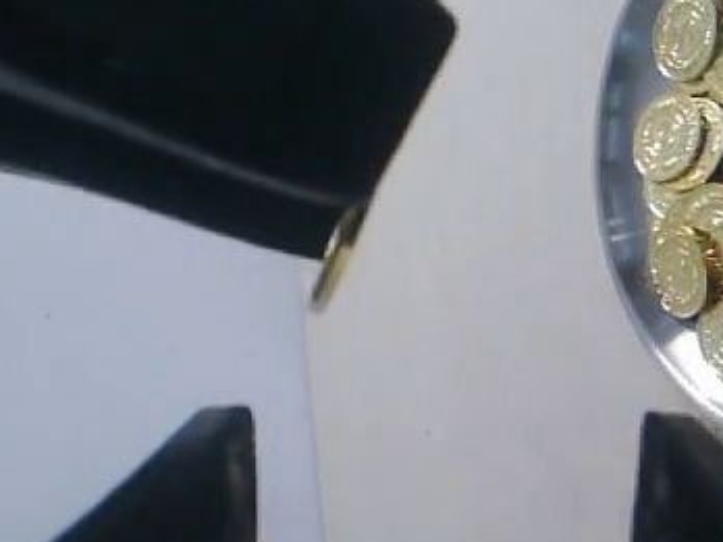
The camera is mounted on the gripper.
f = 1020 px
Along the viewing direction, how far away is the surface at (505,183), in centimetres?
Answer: 48.2cm
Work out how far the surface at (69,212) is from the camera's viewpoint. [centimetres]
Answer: 66.8cm
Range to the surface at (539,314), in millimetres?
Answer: 458mm
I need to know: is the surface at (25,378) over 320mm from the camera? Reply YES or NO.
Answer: YES
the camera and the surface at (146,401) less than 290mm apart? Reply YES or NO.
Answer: NO
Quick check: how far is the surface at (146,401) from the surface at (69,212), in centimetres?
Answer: 13.0cm
